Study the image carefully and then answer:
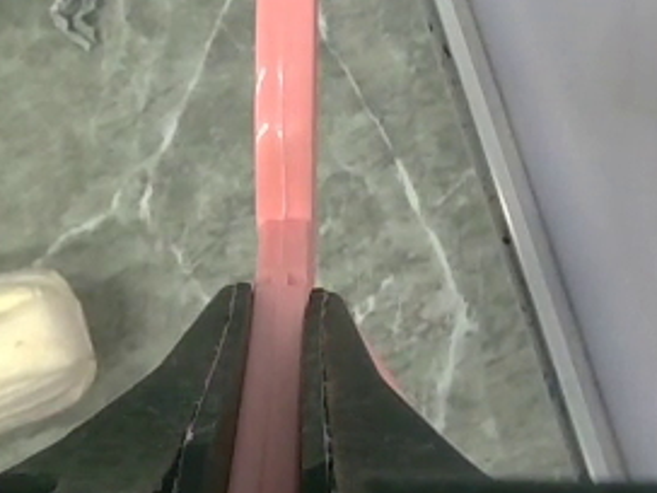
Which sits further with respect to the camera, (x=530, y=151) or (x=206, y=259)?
(x=530, y=151)

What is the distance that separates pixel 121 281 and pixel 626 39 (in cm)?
28.0

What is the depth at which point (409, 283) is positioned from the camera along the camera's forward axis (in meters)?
0.519

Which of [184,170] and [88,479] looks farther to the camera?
[184,170]

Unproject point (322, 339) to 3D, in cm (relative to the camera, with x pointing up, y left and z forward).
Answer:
(-1.1, 0.1, 11.5)

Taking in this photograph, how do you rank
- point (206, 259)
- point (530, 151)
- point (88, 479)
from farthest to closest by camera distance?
point (530, 151) > point (206, 259) > point (88, 479)

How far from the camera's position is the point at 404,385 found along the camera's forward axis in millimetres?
512

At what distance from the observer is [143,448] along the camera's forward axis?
8.3cm

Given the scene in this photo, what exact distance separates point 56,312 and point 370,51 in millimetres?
228

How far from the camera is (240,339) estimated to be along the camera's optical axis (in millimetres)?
116

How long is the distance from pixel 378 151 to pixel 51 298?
0.194m

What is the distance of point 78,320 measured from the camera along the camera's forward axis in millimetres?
448

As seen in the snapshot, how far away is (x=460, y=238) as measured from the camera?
525 mm

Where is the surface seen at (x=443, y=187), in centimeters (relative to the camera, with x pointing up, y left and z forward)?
(3.3, -6.3, 52.9)

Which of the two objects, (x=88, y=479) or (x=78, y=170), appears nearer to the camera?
(x=88, y=479)

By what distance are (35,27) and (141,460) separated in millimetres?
486

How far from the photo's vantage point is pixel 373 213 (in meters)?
0.523

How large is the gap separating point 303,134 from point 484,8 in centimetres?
44.9

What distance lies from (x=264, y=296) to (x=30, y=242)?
394mm

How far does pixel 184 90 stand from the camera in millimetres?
524

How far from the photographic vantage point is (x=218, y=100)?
1.722 feet

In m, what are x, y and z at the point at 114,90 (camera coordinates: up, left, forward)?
(0.086, 0.118, 0.520)

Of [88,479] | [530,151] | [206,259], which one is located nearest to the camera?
[88,479]
